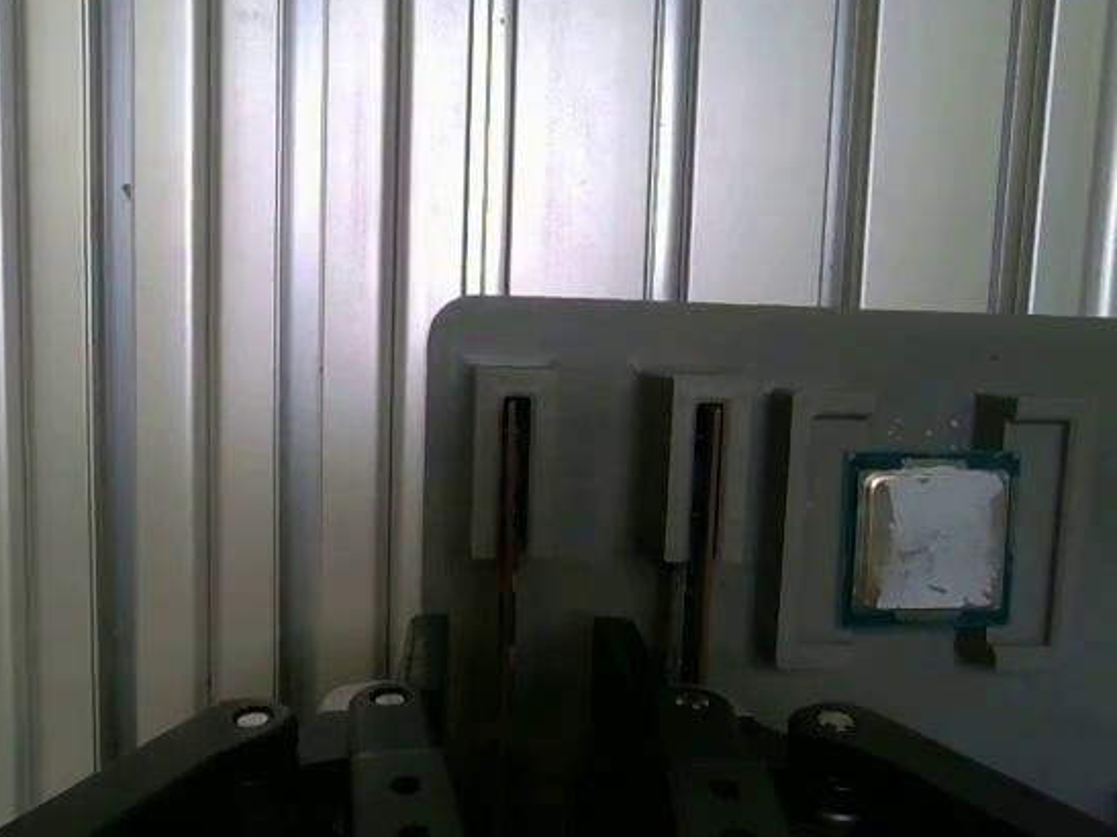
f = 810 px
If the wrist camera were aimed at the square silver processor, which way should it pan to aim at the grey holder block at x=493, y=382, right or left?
left
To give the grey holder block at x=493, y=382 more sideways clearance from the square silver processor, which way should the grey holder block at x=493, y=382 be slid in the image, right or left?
left
